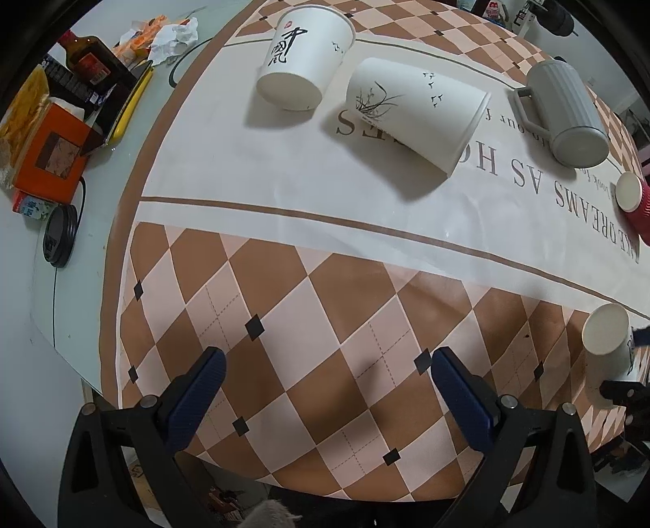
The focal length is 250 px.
quick check: the spot at pixel (x=483, y=102) or the spot at pixel (x=407, y=345) closer to cam? The closer one is the spot at pixel (x=483, y=102).
Which object lies further away from the lens, the spot at pixel (x=280, y=347) or the orchid-printed cup? The spot at pixel (x=280, y=347) is more distant.
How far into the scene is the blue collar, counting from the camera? I can't answer that: there isn't a blue collar in the photo.
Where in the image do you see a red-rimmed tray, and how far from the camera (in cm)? I'd need a view that shows the red-rimmed tray, and this one doesn't.
Depth estimate for the spot at pixel (x=465, y=163), please. About 20.9 cm.
